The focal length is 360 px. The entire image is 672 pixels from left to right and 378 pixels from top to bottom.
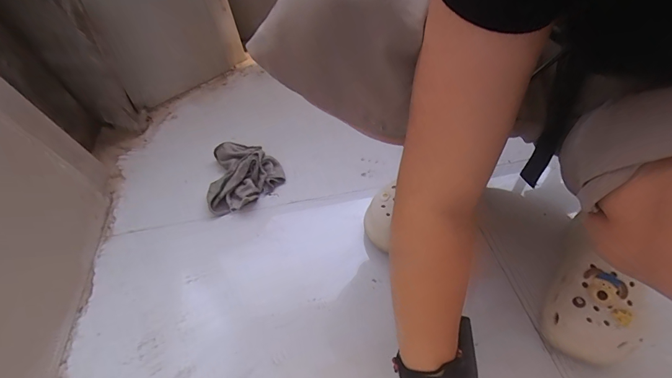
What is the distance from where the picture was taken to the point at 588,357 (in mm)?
446

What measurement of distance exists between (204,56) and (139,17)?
1.007 ft

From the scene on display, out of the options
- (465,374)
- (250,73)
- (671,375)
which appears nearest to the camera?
(465,374)

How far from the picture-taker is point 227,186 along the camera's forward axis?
0.658 metres

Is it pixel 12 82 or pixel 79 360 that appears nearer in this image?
pixel 79 360

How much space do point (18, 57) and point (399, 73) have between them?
77.5 centimetres

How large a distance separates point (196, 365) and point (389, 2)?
0.500m

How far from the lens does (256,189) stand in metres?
0.679

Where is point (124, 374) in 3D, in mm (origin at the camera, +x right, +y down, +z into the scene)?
(-287, 253, 491)

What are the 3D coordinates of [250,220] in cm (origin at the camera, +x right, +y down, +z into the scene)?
(-15.2, 5.7, 64.1)

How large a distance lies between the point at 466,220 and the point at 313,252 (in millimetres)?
351

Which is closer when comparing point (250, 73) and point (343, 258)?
point (343, 258)

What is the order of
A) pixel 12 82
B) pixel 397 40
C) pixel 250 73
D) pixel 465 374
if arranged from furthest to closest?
1. pixel 250 73
2. pixel 12 82
3. pixel 465 374
4. pixel 397 40

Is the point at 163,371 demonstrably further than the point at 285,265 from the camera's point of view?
No

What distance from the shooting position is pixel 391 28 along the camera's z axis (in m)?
0.269

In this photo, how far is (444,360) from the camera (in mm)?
321

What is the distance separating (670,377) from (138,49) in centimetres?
118.5

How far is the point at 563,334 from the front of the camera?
0.457 m

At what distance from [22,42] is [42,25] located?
51 millimetres

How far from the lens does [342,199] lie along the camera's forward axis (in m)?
0.674

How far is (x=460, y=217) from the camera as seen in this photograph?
0.299m

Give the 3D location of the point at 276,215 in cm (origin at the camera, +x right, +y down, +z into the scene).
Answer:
(-10.7, 4.7, 65.0)

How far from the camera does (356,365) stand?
487 mm
